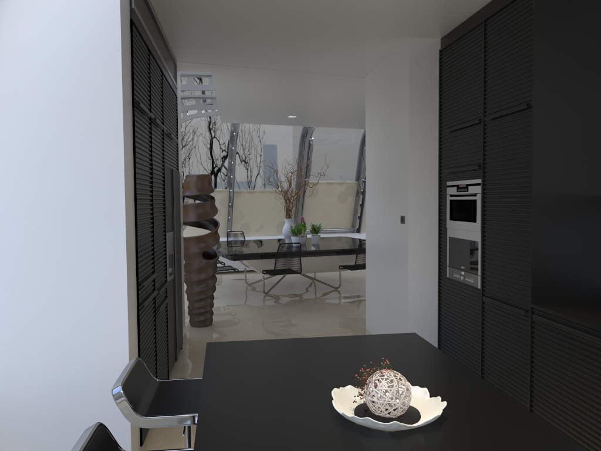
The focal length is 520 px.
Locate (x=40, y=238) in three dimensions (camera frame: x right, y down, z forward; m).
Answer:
(-1.36, 0.07, 2.72)

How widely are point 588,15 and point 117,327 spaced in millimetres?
3325

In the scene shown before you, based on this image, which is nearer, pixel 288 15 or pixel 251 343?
pixel 251 343

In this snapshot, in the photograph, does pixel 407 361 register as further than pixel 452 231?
No

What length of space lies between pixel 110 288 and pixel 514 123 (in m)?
2.68

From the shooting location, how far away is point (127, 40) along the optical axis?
289cm

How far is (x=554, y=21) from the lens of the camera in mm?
3157

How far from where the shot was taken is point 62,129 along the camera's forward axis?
2710 millimetres

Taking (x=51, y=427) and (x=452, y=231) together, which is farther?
(x=452, y=231)

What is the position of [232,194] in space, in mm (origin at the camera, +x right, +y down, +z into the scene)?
(-1395, -646, 10710)

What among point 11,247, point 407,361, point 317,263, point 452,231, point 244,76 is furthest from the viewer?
point 317,263

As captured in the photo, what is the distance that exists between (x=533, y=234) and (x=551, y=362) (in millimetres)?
762

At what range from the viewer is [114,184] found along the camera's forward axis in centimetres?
276

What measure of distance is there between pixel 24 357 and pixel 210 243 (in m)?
3.47

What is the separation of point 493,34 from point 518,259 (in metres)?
1.58

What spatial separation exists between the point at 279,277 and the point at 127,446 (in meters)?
7.40

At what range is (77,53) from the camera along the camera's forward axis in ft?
8.86

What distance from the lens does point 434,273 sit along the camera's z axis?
462 centimetres

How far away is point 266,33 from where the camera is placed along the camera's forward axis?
4.34 metres

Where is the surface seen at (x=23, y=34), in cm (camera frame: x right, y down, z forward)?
(-142, -98, 267)

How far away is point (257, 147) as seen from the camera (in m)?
10.9

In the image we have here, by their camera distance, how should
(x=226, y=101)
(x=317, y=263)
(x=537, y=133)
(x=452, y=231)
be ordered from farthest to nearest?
(x=317, y=263) → (x=226, y=101) → (x=452, y=231) → (x=537, y=133)

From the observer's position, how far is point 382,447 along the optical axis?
1371 mm
